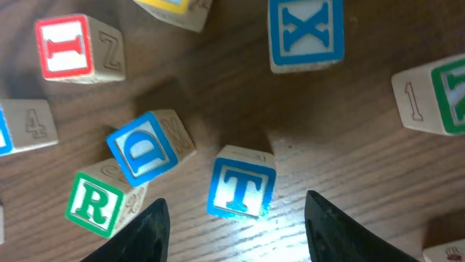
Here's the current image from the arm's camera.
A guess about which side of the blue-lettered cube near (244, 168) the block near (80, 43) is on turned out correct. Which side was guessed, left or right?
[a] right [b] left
b
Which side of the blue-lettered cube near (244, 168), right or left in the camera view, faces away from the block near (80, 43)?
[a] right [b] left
a
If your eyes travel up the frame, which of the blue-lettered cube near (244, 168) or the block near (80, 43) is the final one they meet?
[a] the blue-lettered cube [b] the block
b
